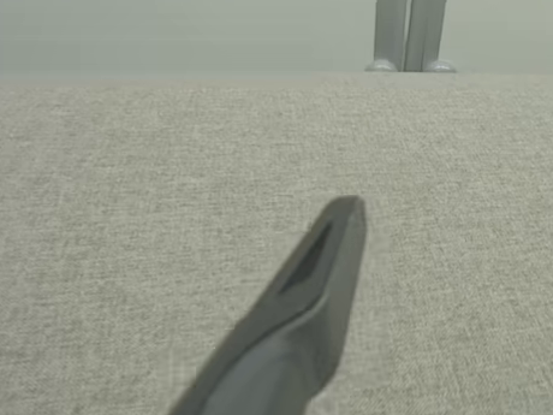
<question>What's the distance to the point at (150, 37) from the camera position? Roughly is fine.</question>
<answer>Roughly 635 mm.</answer>
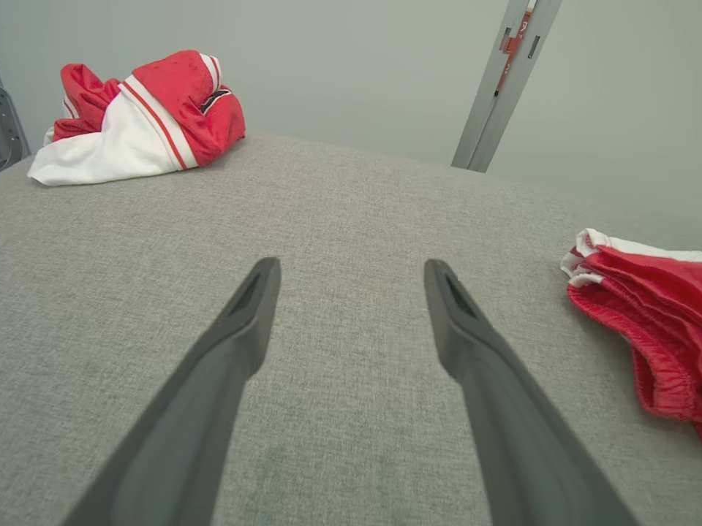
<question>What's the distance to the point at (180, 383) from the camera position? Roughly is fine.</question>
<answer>Roughly 66 mm.</answer>
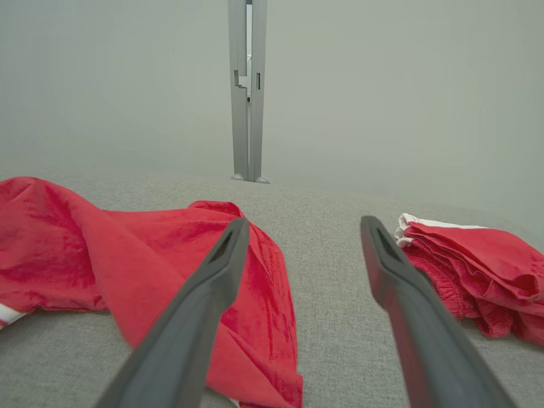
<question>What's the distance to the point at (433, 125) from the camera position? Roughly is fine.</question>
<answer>Roughly 628 mm.</answer>
